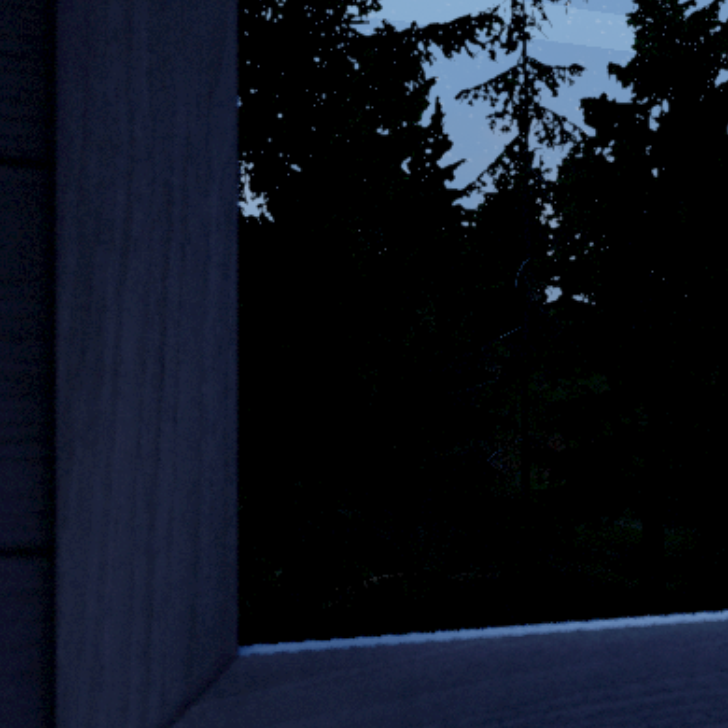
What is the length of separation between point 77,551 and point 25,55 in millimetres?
281

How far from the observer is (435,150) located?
3890 cm

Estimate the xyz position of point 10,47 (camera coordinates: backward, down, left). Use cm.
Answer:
(-36, -18, 20)

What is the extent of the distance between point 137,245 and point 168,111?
3.1 inches

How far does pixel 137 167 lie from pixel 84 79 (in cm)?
5

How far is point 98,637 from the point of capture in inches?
12.6

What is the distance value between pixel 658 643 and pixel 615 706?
50 mm

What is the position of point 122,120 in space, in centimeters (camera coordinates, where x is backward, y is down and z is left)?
(-35, -13, 13)

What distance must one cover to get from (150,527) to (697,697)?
0.37 m

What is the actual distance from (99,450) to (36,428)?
0.14 feet

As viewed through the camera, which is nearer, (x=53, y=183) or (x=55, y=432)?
(x=55, y=432)

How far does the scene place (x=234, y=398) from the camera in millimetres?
344

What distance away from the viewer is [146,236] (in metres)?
0.35

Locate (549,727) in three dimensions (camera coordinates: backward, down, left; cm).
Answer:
(-36, 23, -12)

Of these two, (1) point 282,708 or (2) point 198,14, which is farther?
(2) point 198,14

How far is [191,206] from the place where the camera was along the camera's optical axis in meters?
0.35

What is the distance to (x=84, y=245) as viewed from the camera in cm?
34

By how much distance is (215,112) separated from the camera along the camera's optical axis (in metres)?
0.36

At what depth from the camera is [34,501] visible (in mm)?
339

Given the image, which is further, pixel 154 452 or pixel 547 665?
pixel 547 665

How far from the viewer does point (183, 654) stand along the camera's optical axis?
1.07 ft
